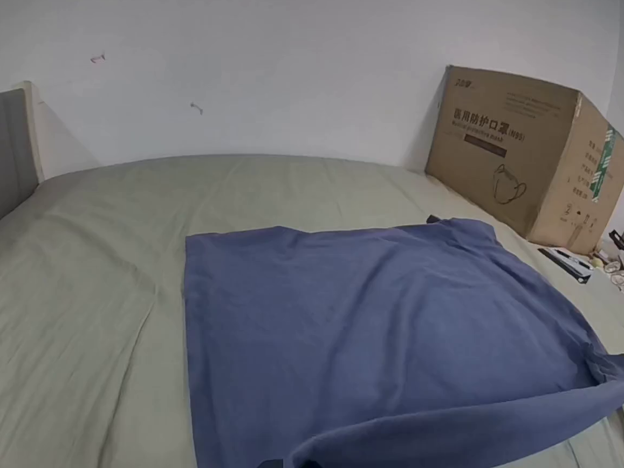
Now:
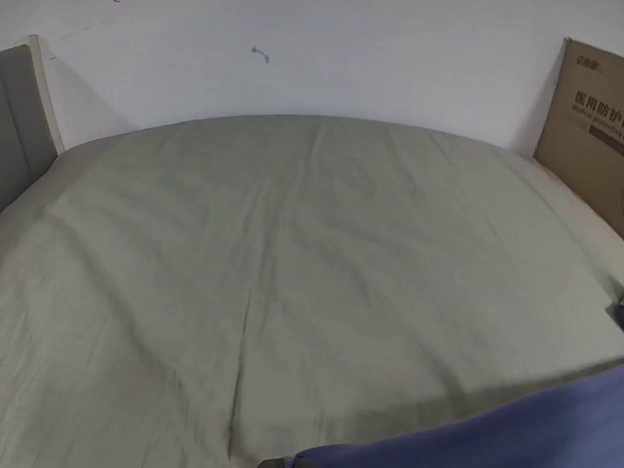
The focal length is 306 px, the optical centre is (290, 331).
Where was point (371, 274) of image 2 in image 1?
[242, 231]
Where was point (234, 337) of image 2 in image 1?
[165, 255]
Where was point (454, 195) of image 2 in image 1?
[319, 195]
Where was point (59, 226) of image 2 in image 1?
[57, 222]
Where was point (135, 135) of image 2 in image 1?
[102, 170]
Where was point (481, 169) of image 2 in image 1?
[356, 180]
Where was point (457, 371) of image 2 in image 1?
[280, 263]
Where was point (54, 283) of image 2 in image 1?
[61, 246]
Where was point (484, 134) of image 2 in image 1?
[377, 157]
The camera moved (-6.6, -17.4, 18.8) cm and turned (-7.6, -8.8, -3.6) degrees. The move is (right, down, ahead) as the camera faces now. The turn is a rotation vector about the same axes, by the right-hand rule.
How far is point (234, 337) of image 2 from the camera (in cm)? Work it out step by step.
Same point in image 1: (165, 255)
Lens distortion: too large to triangulate
Estimated depth ≈ 21.6 cm
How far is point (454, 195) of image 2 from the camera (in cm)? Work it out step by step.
Same point in image 1: (319, 195)
Lens distortion: too large to triangulate
Estimated depth ≈ 38.8 cm
